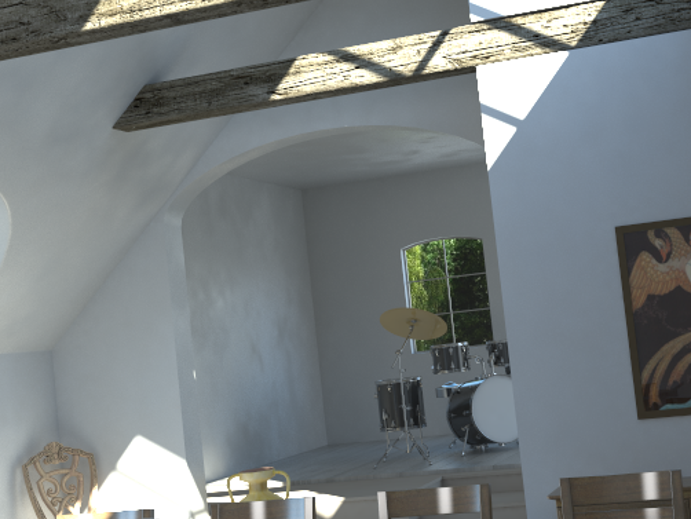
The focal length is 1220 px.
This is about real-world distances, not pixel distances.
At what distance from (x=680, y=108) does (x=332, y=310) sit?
26.1 feet

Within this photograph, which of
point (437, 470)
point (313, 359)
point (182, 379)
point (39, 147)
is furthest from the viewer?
point (313, 359)

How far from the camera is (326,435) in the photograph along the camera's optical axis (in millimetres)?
13996

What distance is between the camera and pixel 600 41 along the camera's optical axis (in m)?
6.62

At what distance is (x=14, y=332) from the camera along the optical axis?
8.63m

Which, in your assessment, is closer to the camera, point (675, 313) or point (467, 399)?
point (675, 313)

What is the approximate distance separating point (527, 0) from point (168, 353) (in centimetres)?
379

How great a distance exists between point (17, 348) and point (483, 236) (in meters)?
6.04

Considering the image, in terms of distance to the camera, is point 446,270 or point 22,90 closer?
point 22,90

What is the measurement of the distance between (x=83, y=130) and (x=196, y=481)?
2.85 metres

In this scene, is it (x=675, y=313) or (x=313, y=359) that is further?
(x=313, y=359)

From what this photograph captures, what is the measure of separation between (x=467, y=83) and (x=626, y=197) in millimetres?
1987

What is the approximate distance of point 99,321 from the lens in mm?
9126

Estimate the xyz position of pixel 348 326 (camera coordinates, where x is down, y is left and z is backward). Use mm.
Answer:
(768, -44, -13940)

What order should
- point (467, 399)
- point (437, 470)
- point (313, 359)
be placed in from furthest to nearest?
1. point (313, 359)
2. point (467, 399)
3. point (437, 470)

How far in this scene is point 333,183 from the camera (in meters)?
13.9

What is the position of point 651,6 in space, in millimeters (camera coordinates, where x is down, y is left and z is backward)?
(-1377, -1663, -6527)

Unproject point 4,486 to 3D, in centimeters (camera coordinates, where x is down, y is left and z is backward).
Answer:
(155, 232, -856)

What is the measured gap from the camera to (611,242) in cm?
655

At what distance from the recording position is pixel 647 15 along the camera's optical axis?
21.4ft

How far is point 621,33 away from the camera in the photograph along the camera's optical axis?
21.6 ft

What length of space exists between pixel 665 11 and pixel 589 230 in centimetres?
125

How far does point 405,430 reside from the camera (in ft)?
36.8
